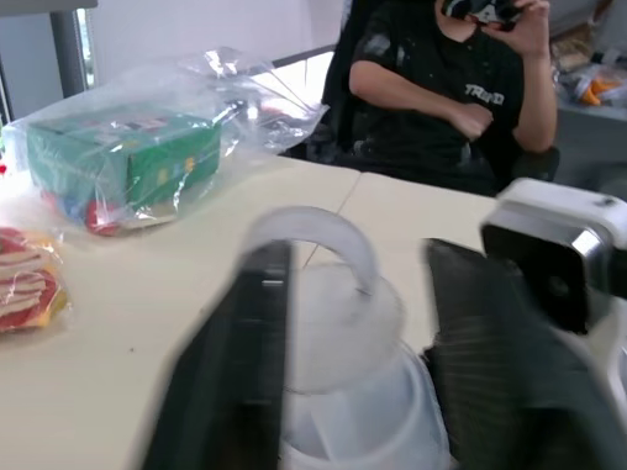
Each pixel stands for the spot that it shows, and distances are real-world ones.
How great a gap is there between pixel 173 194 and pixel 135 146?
0.070m

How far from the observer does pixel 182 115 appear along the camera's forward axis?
57.8cm

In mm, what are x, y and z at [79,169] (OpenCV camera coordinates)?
(-225, -63, 464)

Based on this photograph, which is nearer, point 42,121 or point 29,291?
point 29,291

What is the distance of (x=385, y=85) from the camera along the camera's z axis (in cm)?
96.4

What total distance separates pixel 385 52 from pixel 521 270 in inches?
34.84

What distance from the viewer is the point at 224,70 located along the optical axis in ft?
2.139

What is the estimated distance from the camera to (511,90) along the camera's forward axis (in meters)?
0.973

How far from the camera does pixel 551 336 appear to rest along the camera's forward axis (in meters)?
0.068

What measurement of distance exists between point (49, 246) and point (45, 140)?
0.417 feet

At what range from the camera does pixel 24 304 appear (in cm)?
35.5

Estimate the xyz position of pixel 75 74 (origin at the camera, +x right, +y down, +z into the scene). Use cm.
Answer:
(-43.9, -29.7, 88.4)

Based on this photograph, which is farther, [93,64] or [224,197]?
[93,64]

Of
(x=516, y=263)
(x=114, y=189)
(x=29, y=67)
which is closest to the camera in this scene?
(x=516, y=263)

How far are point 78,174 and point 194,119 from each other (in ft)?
0.534

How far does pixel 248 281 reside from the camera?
8.0 cm

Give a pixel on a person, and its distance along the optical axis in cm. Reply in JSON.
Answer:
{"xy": [452, 58], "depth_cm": 96.9}

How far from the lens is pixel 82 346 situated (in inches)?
13.94
